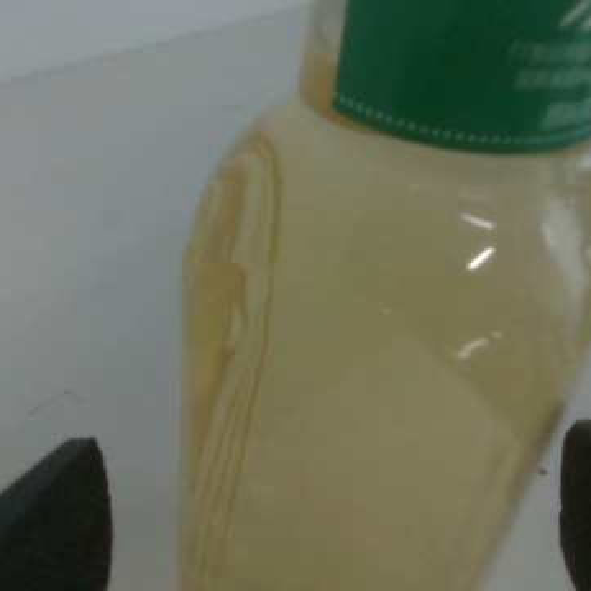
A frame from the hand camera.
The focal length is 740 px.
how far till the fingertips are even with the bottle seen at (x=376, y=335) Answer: I'd say 175 mm.
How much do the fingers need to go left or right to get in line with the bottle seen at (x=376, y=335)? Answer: Estimate: 22 mm right.
